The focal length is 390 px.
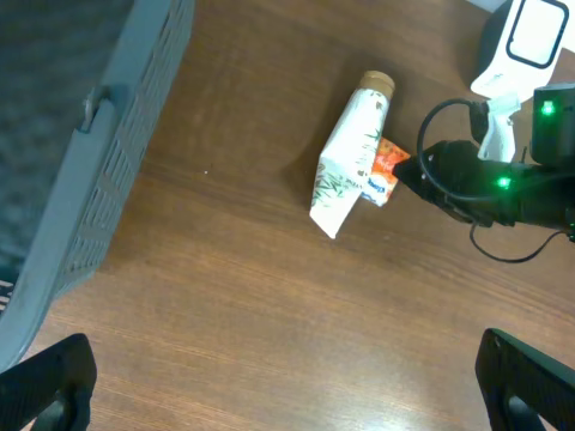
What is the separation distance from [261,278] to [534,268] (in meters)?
0.397

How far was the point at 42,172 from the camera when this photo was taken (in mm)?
434

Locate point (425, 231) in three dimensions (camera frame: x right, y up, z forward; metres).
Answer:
(0.188, -0.022, 0.529)

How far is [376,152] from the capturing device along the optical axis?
492 mm

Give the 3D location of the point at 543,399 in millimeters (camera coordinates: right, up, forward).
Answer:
(47, -34, 70)

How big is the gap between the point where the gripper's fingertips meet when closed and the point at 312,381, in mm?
415

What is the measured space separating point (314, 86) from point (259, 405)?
409 mm

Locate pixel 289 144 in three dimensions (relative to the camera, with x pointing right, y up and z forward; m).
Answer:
(0.002, 0.092, 0.506)

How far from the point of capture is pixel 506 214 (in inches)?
14.36

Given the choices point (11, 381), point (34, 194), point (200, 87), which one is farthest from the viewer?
point (200, 87)

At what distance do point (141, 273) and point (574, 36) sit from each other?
71.7 centimetres

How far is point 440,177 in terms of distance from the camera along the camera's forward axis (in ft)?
1.332

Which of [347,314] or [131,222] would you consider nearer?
[131,222]

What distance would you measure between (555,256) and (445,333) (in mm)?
213

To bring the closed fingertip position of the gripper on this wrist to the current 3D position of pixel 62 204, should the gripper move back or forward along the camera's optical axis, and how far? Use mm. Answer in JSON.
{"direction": "forward", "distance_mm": 104}

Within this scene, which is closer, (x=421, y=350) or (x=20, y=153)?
(x=20, y=153)

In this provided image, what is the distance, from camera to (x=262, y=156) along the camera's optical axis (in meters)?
0.496

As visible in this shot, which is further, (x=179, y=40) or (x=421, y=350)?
(x=421, y=350)

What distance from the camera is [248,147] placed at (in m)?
0.494

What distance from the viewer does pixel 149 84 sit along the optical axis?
30.7 centimetres

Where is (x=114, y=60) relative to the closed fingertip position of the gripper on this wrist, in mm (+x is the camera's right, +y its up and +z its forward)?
(-94, 119, 116)

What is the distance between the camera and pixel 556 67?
0.613 meters

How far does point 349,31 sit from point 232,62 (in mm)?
174

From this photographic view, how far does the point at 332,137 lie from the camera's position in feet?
1.621

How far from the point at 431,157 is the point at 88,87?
1.321 ft

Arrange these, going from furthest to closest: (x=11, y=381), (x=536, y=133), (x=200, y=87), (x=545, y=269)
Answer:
1. (x=545, y=269)
2. (x=200, y=87)
3. (x=536, y=133)
4. (x=11, y=381)

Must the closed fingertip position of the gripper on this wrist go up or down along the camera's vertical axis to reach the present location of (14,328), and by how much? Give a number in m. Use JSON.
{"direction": "down", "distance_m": 0.021}
